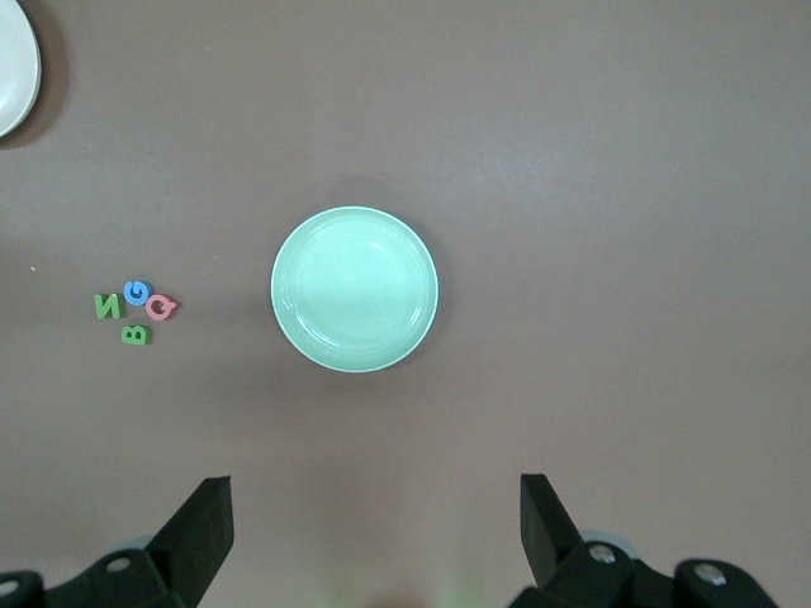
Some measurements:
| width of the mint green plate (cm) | 20 |
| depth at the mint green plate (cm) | 60 |
